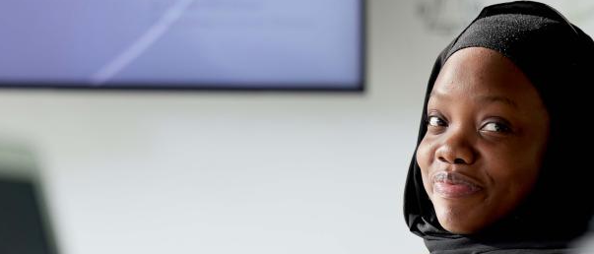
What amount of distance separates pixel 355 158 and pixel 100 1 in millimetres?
754

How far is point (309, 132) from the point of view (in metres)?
2.94

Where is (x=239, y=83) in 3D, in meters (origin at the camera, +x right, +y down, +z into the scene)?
(-0.14, -0.11, 2.81)

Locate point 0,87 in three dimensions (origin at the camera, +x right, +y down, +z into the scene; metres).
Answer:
(-0.72, -0.10, 2.76)

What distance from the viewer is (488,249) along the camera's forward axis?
4.97 ft

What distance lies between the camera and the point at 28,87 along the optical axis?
2.78 metres

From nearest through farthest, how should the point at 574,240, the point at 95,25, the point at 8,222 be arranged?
the point at 8,222
the point at 574,240
the point at 95,25

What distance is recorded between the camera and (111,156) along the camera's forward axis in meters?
3.00

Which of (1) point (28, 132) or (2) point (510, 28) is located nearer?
(2) point (510, 28)

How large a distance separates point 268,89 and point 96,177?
0.55 meters

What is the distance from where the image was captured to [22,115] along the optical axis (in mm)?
2988

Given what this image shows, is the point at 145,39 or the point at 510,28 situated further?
the point at 145,39

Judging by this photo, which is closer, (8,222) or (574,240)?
(8,222)

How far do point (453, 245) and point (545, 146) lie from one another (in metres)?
0.19

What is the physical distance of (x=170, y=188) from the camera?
3.01 metres

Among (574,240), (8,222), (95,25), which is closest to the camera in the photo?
(8,222)

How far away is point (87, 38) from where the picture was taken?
2791 millimetres

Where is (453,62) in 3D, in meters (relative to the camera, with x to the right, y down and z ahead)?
(0.22, -0.09, 1.58)

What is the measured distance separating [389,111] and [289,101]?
263 mm

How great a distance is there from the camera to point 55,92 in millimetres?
2784

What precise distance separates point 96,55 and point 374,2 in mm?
715

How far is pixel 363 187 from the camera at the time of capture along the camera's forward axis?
2.92m

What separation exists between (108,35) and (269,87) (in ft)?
1.36
